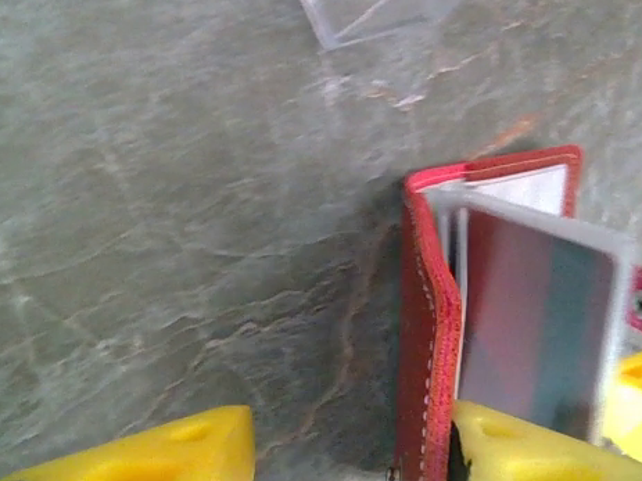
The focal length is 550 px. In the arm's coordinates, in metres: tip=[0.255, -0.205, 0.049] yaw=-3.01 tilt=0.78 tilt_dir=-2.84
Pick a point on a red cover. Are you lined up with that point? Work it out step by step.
Red cover: pixel (429, 429)
Going straight down, the gripper lands at: (225, 350)
Error right in the picture ≈ 0.007 m
Error up in the picture ≈ 0.004 m
Picture right, in the arm's axes = (cos(yaw), sin(yaw)) = (cos(-3.01), sin(-3.01)) = (-0.991, -0.131)
Picture up, in the arm's axes = (-sin(yaw), cos(yaw)) = (0.131, -0.991)
Move = error right · picture right + error up · picture up = 0.007 · (-0.991, -0.131) + 0.004 · (0.131, -0.991) = (-0.006, -0.005) m
New position = tip + move = (0.255, -0.205) + (-0.006, -0.005) = (0.249, -0.210) m
Length of the move = √((-0.006)² + (-0.005)²) = 0.008 m
Lined up (within 0.02 m)? 0.008 < 0.02, so yes
